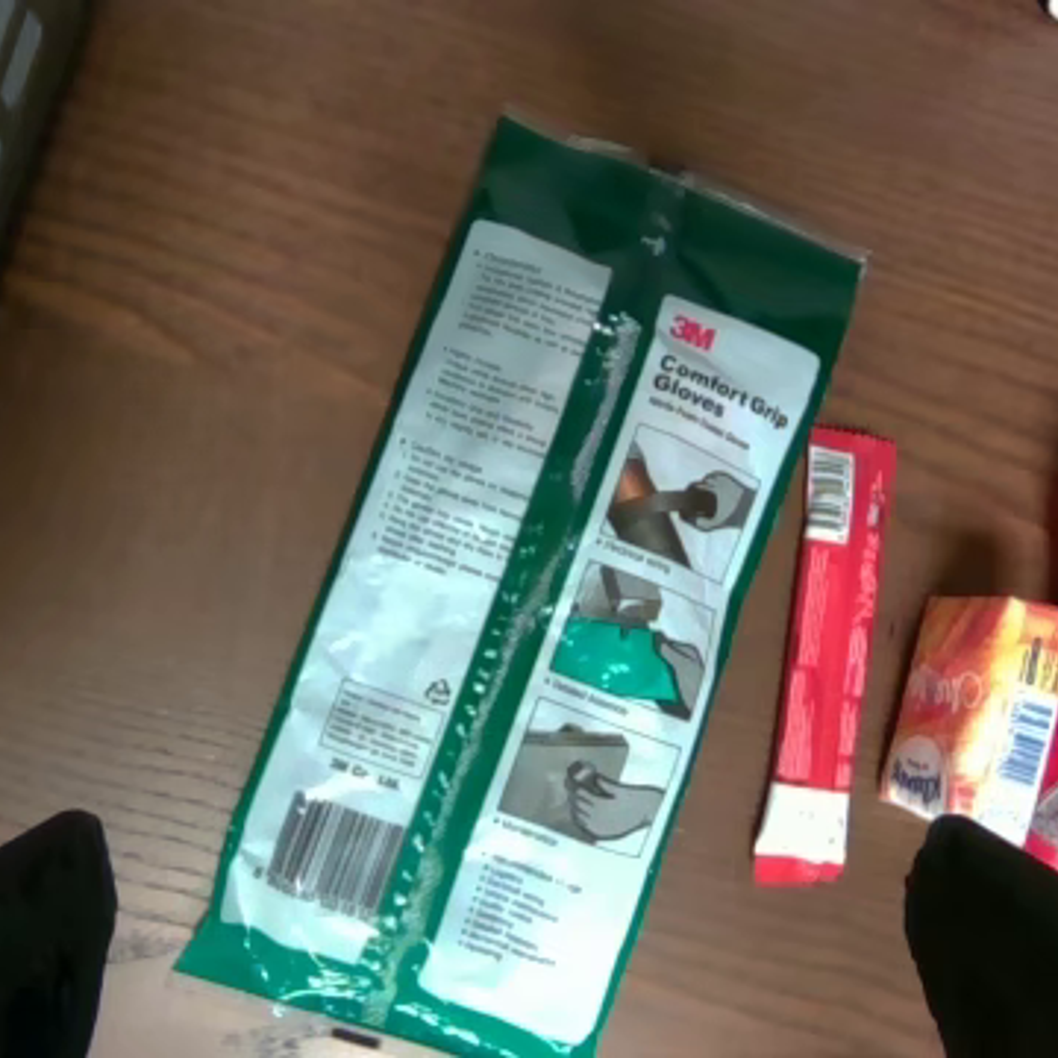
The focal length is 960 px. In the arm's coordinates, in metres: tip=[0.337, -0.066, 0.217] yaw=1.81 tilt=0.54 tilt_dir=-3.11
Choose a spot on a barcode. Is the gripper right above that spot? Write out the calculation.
Barcode: at (339, 841)
Going straight down, the gripper lands at: (419, 683)
Gap right in the image ≈ -0.024 m
Gap up in the image ≈ -0.050 m
Image right, in the arm's axes = (cos(yaw), sin(yaw)) = (cos(1.81), sin(1.81)) = (-0.237, 0.972)
Image up, in the arm's axes = (-sin(yaw), cos(yaw)) = (-0.972, -0.237)
Move = gap right × image right + gap up × image up = -0.024 × (-0.237, 0.972) + (-0.050) × (-0.972, -0.237) = (0.054, -0.011) m
New position = tip + move = (0.337, -0.066) + (0.054, -0.011) = (0.391, -0.077) m
Distance to move = √(0.054² + (-0.011)²) = 0.055 m
Lined up (within 0.02 m)? 0.055 ≥ 0.02, so no
